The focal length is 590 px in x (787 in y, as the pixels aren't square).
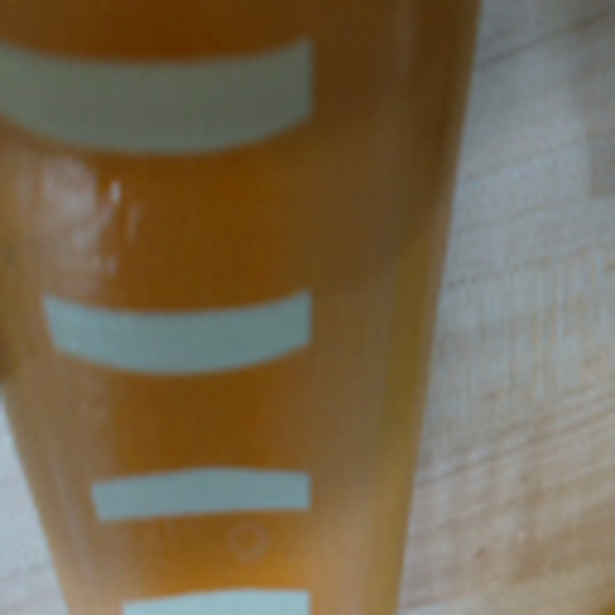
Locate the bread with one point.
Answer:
[242,266]

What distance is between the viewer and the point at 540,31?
7.4cm
